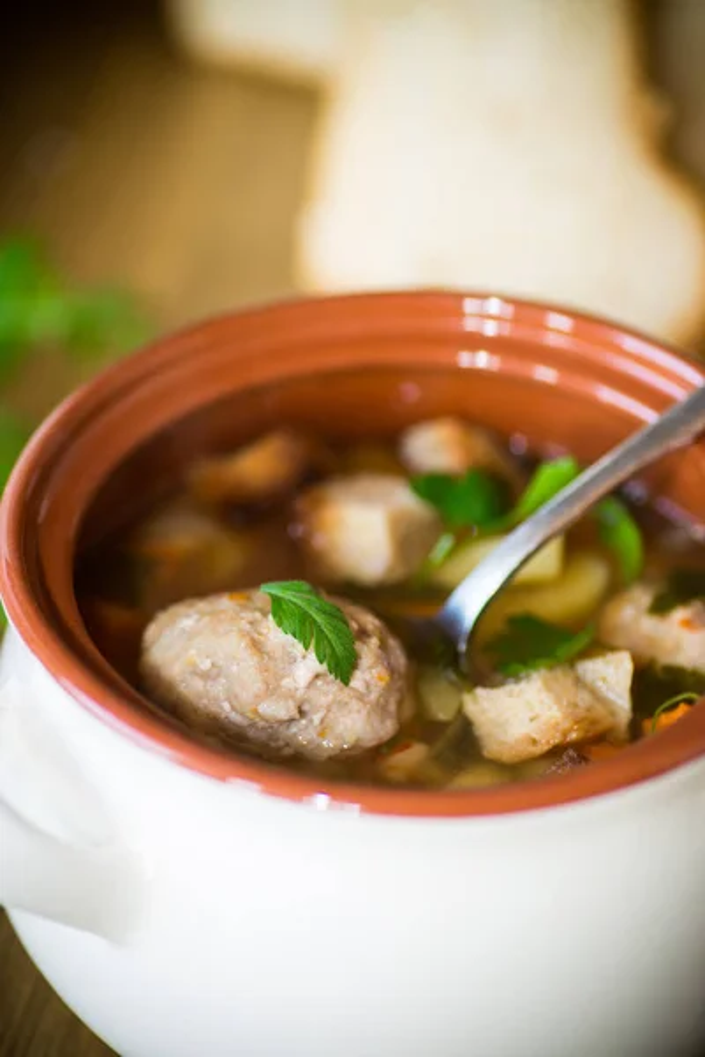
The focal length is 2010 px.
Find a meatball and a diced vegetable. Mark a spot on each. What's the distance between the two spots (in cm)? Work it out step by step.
Meatball: at (272, 679), depth ≈ 33.5 cm
Diced vegetable: at (483, 548), depth ≈ 39.3 cm
Difference in the image plane ≈ 4.4 cm
Depth difference = 39.3 - 33.5 = 5.8 cm
Total distance = √(difference in the image plane² + depth difference²) = √(4.4² + 5.8²) = 7.3 cm
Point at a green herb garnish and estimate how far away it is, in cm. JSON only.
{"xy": [314, 624], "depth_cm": 33.6}
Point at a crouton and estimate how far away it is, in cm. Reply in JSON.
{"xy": [552, 709], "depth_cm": 34.0}
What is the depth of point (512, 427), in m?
0.423
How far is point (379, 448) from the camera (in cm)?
42.7
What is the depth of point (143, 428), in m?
0.386
